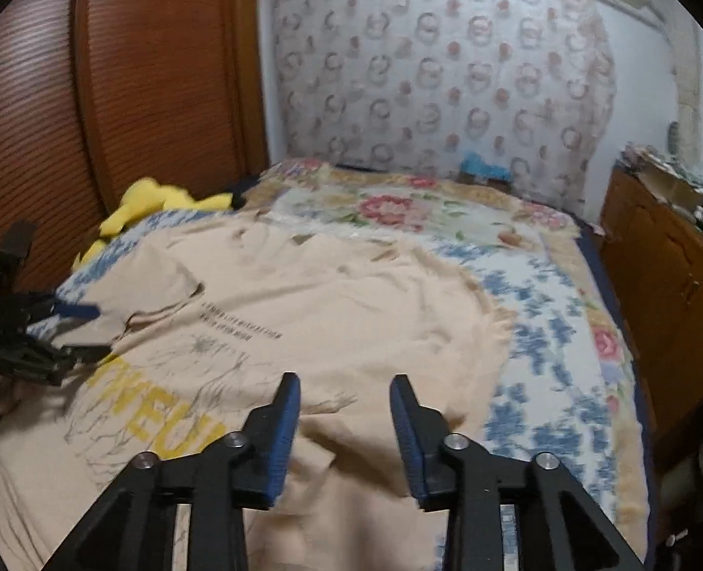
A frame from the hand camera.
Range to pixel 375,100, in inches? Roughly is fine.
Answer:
71 in
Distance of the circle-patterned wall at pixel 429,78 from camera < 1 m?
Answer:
no
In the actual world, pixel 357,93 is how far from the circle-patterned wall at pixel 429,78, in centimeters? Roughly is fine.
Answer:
49 cm
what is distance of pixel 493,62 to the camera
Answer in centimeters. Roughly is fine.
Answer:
137 cm
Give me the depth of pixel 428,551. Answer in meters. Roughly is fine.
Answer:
0.11 m
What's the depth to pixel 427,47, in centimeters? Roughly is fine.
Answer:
147 cm
